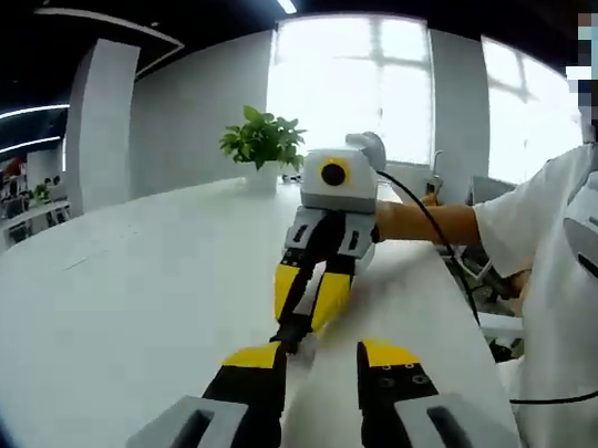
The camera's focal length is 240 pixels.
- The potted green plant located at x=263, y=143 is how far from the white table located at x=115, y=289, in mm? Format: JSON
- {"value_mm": 807}
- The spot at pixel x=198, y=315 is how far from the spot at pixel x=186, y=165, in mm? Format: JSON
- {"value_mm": 3041}
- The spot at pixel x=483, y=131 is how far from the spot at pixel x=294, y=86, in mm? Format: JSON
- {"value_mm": 2109}
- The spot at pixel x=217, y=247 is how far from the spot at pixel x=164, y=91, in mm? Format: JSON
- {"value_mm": 3587}
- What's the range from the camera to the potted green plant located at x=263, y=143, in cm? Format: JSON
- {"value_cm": 91.3}
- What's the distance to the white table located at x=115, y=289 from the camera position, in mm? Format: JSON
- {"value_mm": 221}
